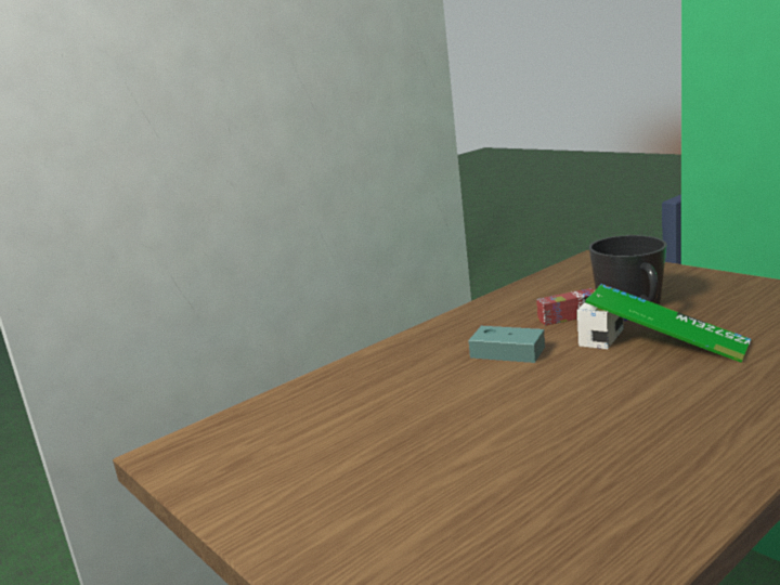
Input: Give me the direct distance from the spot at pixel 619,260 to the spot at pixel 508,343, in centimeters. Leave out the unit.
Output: 20.1
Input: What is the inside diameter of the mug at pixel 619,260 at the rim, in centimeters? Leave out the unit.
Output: 9.3
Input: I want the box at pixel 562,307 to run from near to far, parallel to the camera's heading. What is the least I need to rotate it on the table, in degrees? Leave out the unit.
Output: 79
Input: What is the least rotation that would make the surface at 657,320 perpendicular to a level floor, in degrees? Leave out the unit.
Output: 73
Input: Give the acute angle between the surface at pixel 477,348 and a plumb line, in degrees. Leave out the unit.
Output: 0
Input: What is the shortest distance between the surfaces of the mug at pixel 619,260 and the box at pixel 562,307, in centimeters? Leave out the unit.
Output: 1.0
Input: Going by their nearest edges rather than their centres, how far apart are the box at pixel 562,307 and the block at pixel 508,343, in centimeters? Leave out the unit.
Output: 6.6
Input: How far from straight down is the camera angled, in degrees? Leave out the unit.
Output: 71
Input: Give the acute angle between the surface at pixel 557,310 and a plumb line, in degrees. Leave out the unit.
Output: 0
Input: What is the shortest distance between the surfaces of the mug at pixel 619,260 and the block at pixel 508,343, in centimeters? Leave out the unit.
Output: 13.8
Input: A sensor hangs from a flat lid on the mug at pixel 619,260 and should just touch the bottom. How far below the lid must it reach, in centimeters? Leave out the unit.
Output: 7.6
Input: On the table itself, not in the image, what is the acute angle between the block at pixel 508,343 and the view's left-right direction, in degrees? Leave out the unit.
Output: 26
